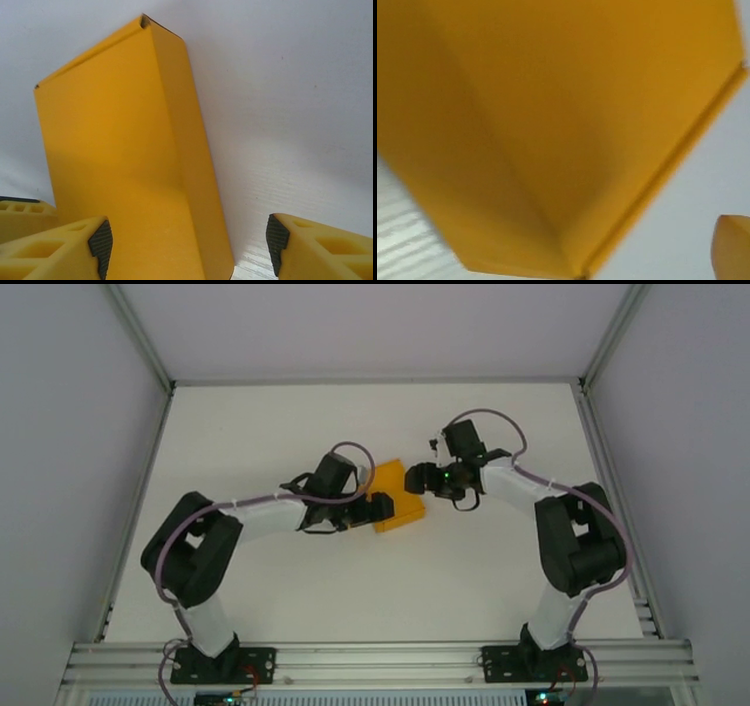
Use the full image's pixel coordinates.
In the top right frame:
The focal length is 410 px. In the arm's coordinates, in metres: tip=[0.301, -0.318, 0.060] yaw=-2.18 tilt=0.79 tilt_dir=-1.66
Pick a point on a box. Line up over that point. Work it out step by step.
Box: pixel (507, 26)
Going straight down, the gripper lands at: (529, 236)
Error right in the image ~ -0.010 m
Error up in the image ~ 0.048 m
Image right, in the arm's axes = (cos(yaw), sin(yaw)) = (cos(-2.18), sin(-2.18)) = (-0.572, -0.820)
Image up, in the arm's axes = (-sin(yaw), cos(yaw)) = (0.820, -0.572)
Move = error right * image right + error up * image up = -0.010 * (-0.572, -0.820) + 0.048 * (0.820, -0.572) = (0.045, -0.019) m
Goal = tip + move = (0.301, -0.318) + (0.045, -0.019) = (0.346, -0.337) m
Length of the move = sqrt(0.045**2 + (-0.019)**2) = 0.049 m
Lined up to begin with (within 0.02 m)? 0.049 >= 0.02, so no
